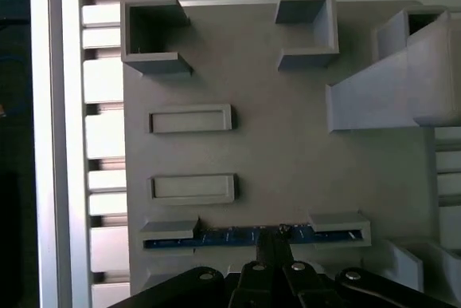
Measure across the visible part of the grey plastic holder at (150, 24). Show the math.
Physical size ≈ 4.5 cm
Opposite edges: (154, 1), (156, 73)
Size in pixels = √((156 − 154)² + (73 − 1)²) = 72 px
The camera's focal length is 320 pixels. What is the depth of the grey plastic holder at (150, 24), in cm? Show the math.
Depth = focal length × physical size / size in pixels = 320 × 4.5 / 72 = 20.0 cm
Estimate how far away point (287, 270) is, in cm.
11.5
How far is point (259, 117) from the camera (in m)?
0.219
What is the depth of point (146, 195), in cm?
20.5
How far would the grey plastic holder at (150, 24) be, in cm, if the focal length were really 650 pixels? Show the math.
Depth = focal length × physical size / size in pixels = 650 × 4.5 / 72 = 40.6 cm
